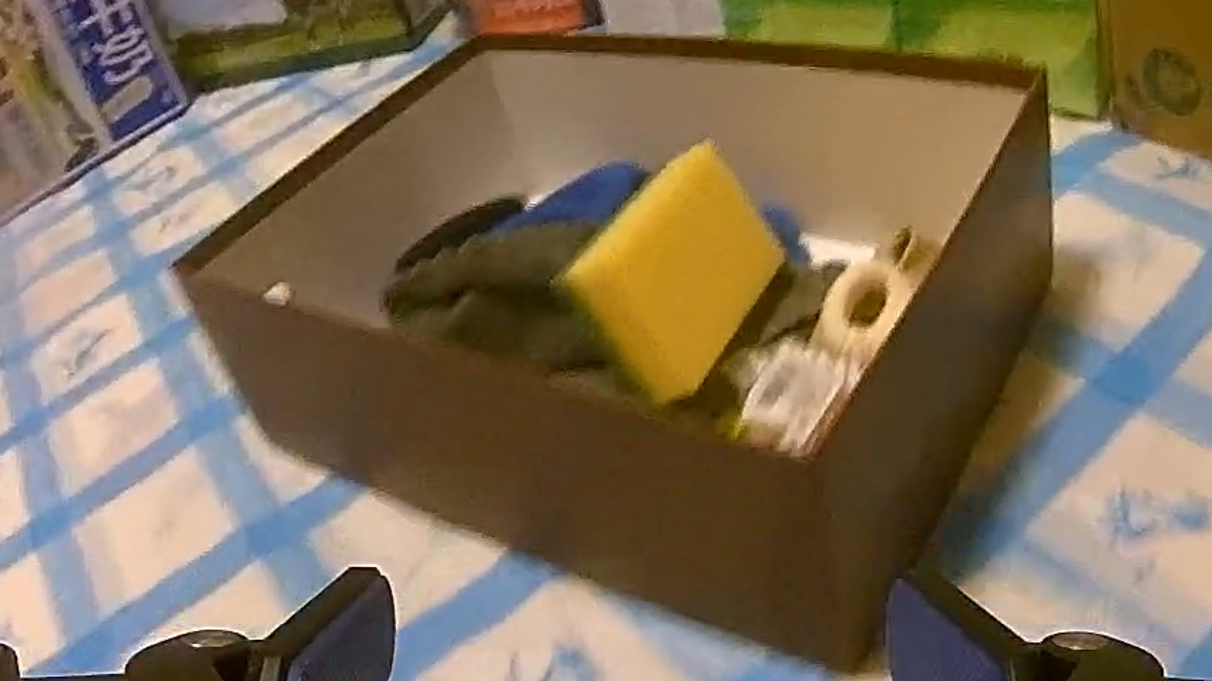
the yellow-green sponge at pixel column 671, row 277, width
Approximately 75 millimetres

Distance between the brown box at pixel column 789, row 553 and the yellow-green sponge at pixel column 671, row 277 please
Approximately 166 millimetres

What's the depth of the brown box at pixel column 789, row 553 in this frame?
Approximately 324 millimetres

